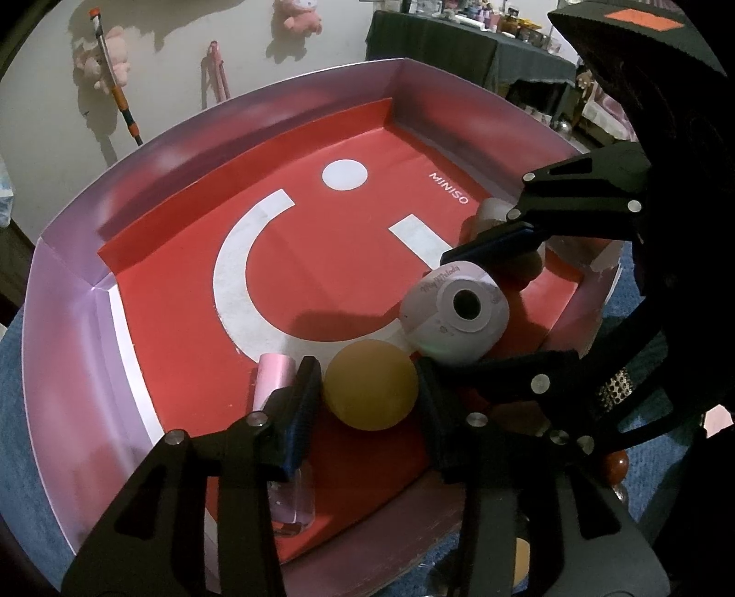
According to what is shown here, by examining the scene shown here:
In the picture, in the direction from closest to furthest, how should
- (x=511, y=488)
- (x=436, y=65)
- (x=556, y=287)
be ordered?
(x=511, y=488), (x=556, y=287), (x=436, y=65)

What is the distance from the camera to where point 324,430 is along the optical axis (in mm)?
113

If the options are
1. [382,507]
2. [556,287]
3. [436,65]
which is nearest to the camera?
[382,507]

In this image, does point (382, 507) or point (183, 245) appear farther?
point (183, 245)

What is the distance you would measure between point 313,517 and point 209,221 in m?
0.181

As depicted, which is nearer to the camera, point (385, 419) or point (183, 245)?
point (385, 419)

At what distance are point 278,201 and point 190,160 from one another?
0.069m

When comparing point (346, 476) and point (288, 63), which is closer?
point (346, 476)

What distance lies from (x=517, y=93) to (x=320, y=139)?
2.123 meters

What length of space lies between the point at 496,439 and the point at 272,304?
120 millimetres

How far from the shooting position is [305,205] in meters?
0.177

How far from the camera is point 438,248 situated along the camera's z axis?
16.4cm

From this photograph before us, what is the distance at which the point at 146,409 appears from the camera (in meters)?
0.109

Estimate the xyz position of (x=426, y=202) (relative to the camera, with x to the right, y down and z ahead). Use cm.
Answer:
(4.2, -6.1, 18.2)

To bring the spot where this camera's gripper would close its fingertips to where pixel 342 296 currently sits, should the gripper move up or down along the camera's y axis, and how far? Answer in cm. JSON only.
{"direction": "up", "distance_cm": 3.3}

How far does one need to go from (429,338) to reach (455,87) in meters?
0.191

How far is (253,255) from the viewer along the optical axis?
6.18 inches

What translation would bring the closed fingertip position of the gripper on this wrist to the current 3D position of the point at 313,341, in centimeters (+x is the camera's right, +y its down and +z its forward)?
(-2.5, -1.1, 0.4)

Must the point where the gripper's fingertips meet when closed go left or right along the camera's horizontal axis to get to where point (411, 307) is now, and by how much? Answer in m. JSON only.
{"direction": "right", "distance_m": 0.021}

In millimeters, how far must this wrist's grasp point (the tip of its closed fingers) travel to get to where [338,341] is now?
18

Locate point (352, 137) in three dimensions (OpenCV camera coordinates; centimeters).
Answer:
(-1.0, -12.7, 20.7)

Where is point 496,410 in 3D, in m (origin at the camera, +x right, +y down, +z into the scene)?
(0.061, 0.054, 0.113)

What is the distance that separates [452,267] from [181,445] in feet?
0.426

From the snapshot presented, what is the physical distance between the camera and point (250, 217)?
6.68 inches

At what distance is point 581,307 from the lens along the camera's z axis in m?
0.127

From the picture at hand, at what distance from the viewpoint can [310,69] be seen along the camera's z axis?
3.222 feet

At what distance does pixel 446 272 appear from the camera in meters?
0.128
